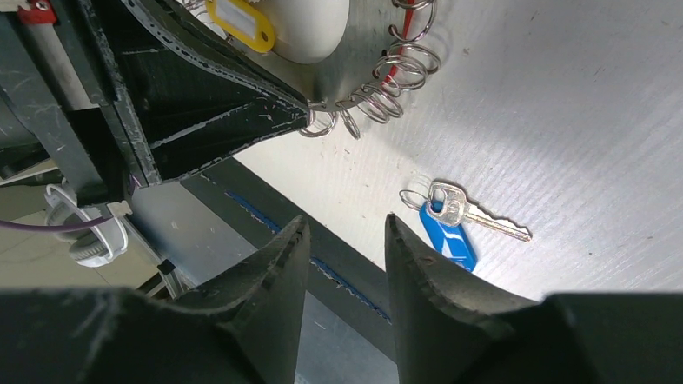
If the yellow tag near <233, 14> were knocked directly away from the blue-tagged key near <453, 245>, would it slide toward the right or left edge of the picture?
left
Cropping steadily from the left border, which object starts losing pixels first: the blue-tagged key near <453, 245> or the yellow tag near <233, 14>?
the yellow tag
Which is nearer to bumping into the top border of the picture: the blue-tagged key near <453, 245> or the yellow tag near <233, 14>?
the yellow tag
